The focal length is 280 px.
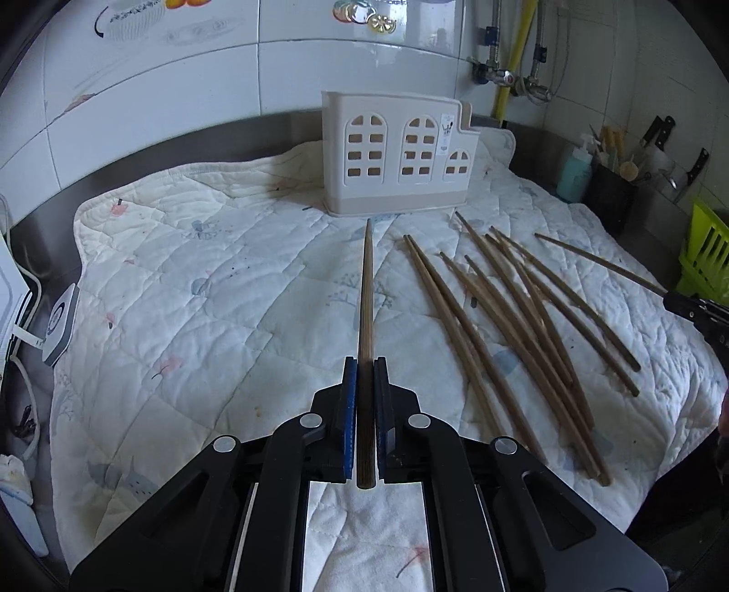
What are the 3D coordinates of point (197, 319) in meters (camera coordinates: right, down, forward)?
(-0.134, 0.020, 0.193)

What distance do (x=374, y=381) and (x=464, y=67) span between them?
53.8cm

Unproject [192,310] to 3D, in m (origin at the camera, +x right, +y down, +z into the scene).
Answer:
(-0.144, 0.013, 0.199)

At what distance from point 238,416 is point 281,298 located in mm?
100

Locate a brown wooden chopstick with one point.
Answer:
(366, 296)

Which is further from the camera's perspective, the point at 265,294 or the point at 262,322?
the point at 265,294

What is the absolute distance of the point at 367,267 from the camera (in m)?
0.207

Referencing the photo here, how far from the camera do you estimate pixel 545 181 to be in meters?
0.549

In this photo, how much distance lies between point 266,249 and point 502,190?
1.295 feet

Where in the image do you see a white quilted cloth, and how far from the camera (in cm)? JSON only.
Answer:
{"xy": [228, 283], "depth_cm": 22.5}

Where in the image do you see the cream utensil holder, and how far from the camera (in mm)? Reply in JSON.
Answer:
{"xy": [392, 155], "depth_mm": 273}

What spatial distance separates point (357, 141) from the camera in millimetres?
252

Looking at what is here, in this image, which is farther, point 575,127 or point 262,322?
point 575,127

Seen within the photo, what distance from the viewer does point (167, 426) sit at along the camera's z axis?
12.9 centimetres

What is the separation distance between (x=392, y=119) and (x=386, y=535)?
1.079 ft

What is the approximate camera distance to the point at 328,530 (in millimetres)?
102

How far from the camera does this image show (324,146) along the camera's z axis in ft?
0.903

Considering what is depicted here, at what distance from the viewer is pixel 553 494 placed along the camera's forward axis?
0.142 ft

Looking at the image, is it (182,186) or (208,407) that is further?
(182,186)

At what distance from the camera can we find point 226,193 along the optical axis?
0.318 meters
